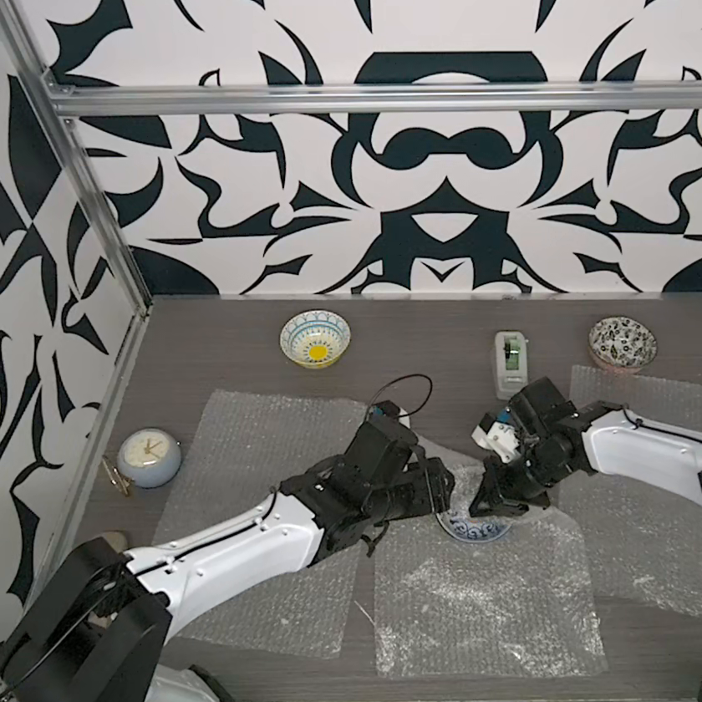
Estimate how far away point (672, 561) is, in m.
0.89
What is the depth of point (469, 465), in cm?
93.3
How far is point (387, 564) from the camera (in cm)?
88.9
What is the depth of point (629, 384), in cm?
108.8
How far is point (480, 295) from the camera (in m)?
1.27
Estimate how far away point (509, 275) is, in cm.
122.7
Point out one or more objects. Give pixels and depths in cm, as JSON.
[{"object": "yellow centre patterned bowl", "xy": [311, 338], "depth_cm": 114.3}]
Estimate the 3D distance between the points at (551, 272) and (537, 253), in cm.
5.7
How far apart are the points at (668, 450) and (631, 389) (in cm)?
49.2
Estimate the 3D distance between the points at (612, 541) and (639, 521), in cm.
5.4
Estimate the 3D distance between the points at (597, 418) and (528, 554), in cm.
29.0
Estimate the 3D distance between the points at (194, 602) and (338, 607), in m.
0.42
